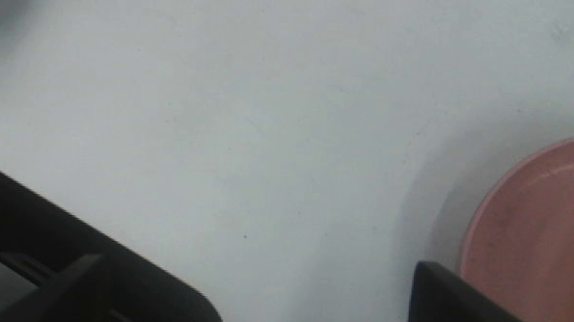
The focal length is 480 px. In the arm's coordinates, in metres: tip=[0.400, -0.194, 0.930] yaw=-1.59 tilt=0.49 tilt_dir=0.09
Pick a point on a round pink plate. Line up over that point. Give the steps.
Round pink plate: pixel (519, 243)
Where the gripper would land: (275, 253)
Offset right in the image: about 0.148 m
Offset up in the image: about 0.008 m
Image right, in the arm's axes = (cos(yaw), sin(yaw)) = (cos(-1.59), sin(-1.59)) = (-0.019, -1.000)
Image up, in the arm's axes = (-sin(yaw), cos(yaw)) = (1.000, -0.019)
Move = offset right * image right + offset up * image up = 0.148 * (-0.019, -1.000) + 0.008 * (1.000, -0.019) = (0.005, -0.148) m
Goal = tip + move = (0.400, -0.194) + (0.005, -0.148) = (0.405, -0.342) m
Distance to move = sqrt(0.005^2 + (-0.148)^2) = 0.148 m
Lined up to begin with (within 0.02 m)? 0.148 >= 0.02, so no
